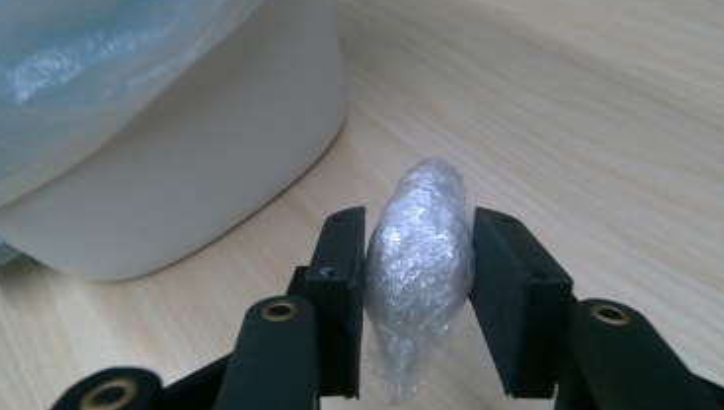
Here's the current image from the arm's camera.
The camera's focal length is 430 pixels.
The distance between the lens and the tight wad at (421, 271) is 3 inches.
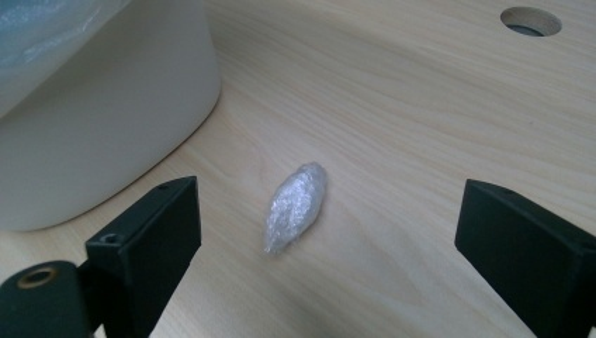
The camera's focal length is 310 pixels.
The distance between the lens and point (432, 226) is 7 inches.
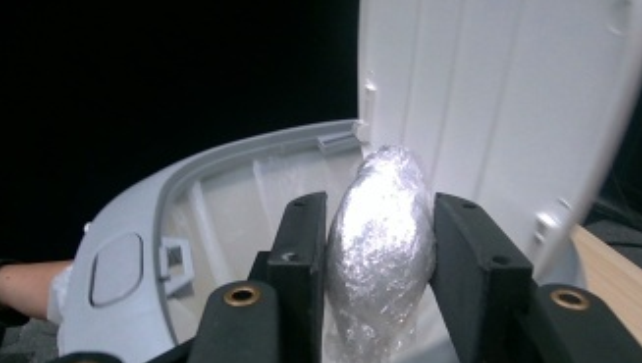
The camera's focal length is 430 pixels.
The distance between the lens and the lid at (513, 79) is 6 inches.
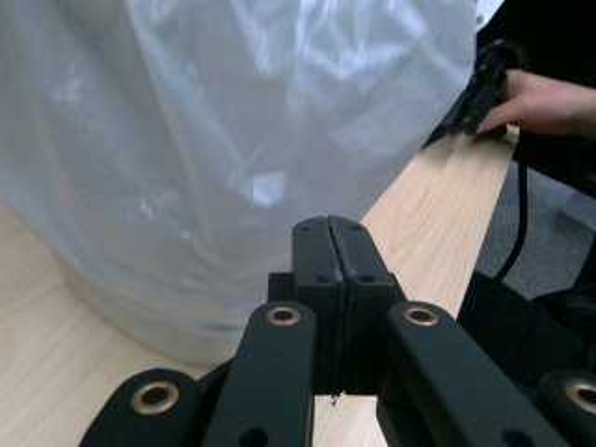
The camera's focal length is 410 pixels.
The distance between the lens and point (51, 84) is 5 inches.
